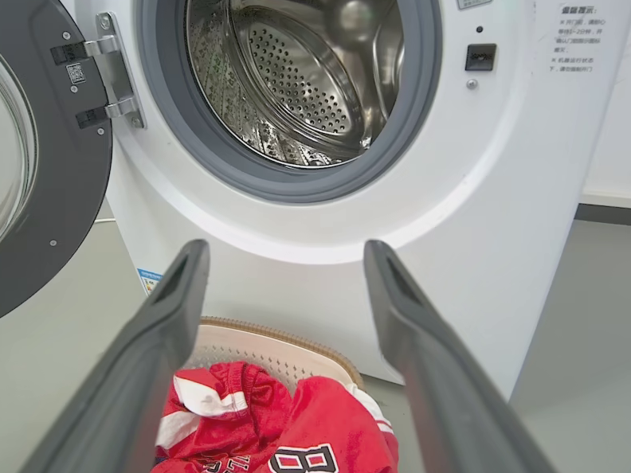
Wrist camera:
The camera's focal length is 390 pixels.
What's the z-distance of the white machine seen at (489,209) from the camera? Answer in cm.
39.5 cm.
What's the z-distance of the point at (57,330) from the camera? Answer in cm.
77.5 cm.
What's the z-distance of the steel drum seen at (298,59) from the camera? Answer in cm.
76.2 cm.
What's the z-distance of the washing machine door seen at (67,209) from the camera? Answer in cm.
46.7 cm.
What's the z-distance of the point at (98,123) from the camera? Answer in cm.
45.9 cm.
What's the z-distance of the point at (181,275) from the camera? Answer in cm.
9.4 cm.
